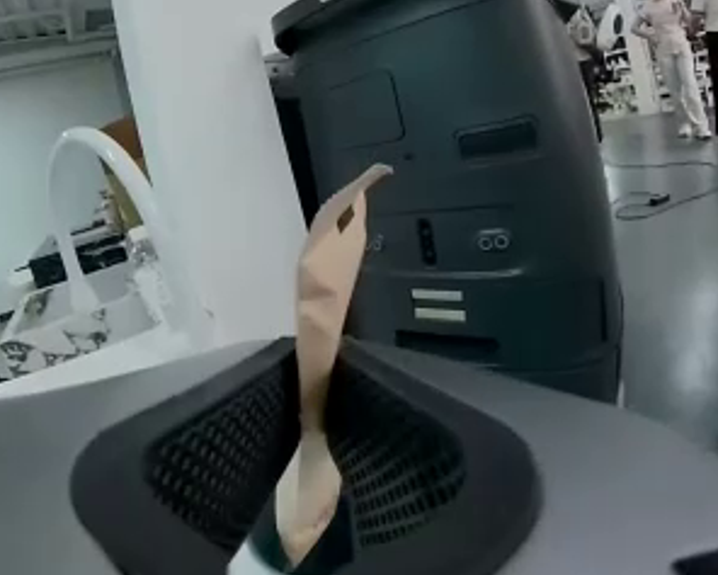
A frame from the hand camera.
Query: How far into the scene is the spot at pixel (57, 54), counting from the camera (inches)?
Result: 91.4 inches.
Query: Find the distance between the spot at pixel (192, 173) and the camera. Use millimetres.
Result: 565 millimetres.
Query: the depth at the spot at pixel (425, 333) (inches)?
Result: 29.0 inches.
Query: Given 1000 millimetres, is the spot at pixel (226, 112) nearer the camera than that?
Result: Yes.
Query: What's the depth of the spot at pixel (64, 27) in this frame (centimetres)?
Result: 220.6 centimetres.
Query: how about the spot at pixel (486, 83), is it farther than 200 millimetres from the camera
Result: Yes.
